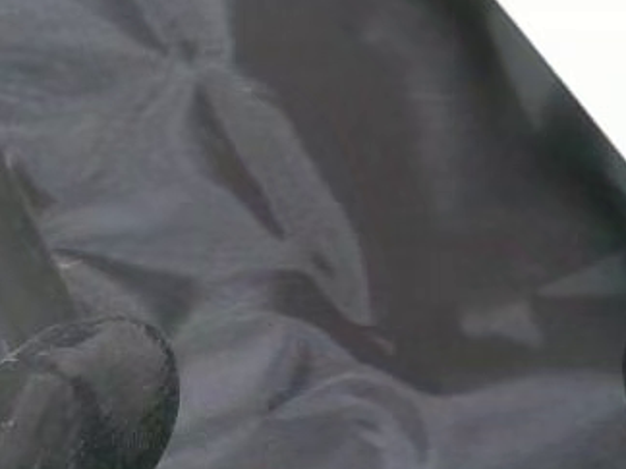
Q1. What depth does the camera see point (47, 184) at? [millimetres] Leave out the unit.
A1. 237

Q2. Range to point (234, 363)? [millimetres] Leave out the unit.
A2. 207

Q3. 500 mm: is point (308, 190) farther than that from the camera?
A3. No.

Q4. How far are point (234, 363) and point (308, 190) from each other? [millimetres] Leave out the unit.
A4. 67

